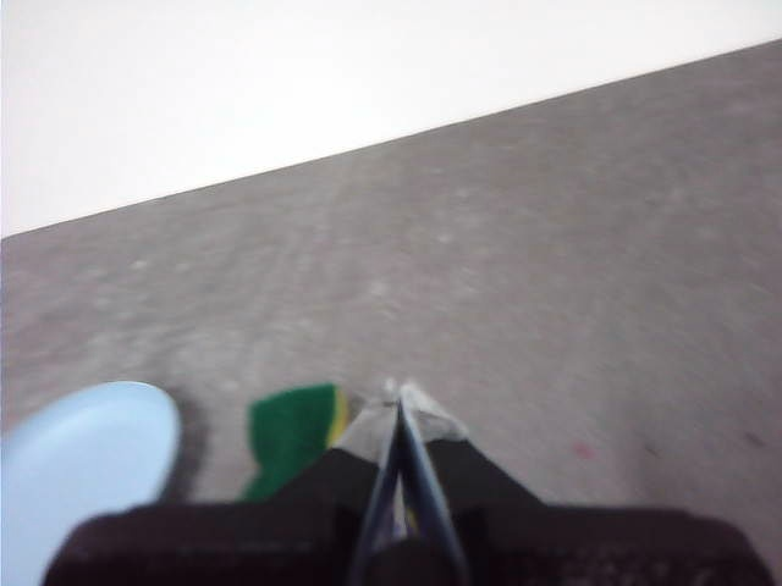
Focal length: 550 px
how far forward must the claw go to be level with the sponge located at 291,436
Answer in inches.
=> around 7.3 in
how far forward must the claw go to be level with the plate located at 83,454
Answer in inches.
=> around 10.2 in
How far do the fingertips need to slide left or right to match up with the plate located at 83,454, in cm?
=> left by 25.9 cm
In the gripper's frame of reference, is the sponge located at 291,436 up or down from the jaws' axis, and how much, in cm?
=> down by 14.6 cm
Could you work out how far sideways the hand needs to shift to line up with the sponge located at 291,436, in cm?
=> left by 7.1 cm
